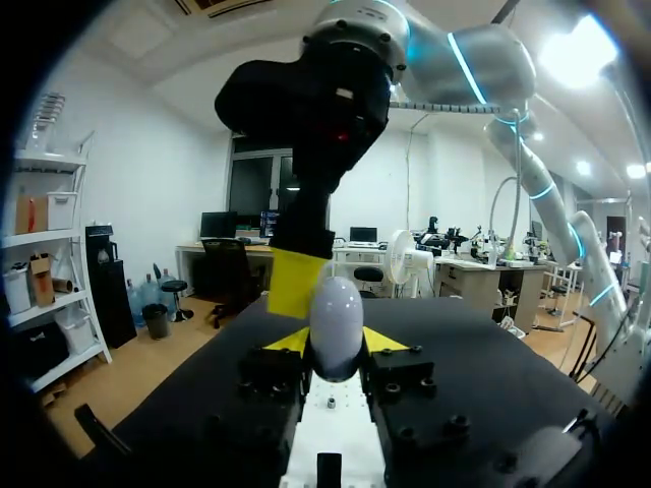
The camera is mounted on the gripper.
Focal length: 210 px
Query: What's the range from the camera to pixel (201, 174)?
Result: Roughly 247 cm
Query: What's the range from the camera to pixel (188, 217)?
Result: Roughly 231 cm
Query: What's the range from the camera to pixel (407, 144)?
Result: Roughly 263 cm
